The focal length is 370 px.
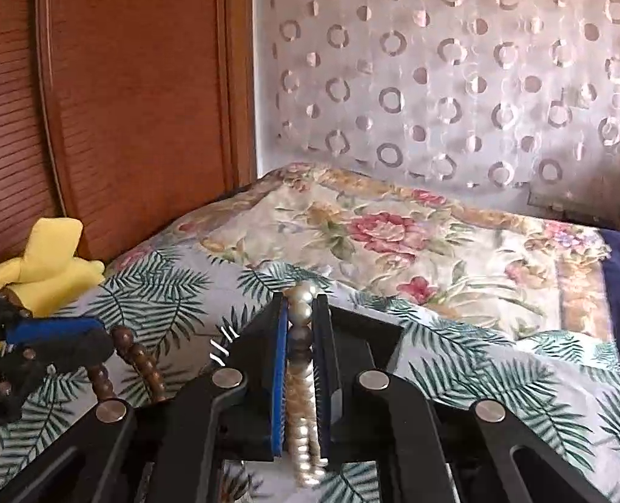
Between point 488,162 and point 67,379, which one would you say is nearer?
point 67,379

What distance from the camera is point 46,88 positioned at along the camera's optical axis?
2.189 ft

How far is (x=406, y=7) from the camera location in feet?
5.319

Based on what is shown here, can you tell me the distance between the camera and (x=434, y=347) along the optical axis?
14.39 inches

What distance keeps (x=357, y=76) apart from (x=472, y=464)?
7.062 ft

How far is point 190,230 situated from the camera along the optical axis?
1.033m

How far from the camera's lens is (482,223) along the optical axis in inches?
47.70

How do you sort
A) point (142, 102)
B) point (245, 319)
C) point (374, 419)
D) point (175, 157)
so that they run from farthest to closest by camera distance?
point (175, 157) → point (142, 102) → point (245, 319) → point (374, 419)

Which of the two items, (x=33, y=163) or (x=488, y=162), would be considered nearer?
(x=33, y=163)

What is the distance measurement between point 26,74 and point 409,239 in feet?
3.833

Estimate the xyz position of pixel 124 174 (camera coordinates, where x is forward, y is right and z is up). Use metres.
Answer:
(1.001, -0.553, 0.221)

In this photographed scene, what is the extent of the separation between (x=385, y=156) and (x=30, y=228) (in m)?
1.831

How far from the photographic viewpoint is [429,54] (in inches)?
66.85

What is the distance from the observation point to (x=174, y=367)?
346mm

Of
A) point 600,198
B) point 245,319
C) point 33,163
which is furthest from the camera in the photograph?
point 600,198

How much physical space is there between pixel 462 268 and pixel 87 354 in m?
0.978

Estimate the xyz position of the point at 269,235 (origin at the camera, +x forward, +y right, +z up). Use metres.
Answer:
(1.098, -0.119, 0.047)

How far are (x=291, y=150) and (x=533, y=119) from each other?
149.2 centimetres

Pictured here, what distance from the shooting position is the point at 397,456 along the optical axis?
0.058m

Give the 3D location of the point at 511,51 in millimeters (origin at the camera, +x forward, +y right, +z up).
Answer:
(1492, 1035, 979)

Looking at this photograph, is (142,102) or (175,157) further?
(175,157)

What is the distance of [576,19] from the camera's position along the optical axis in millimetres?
1225

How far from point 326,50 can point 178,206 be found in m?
1.337
